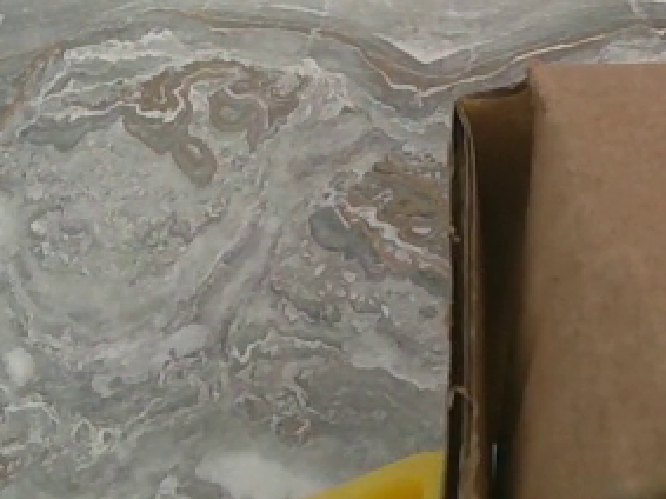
**What is the depth value of the spot at pixel [356, 158]?**
Maybe 27.3 cm.

**Let me know the depth of the spot at pixel [636, 224].**
Depth: 6.1 cm.

**Please report the distance between the lens and the spot at pixel [74, 337].**
Close to 24.8 cm.

**Could you tell me how far apart the spot at pixel [74, 337] and the spot at pixel [295, 118] really are?**
Best guess: 8.8 cm.

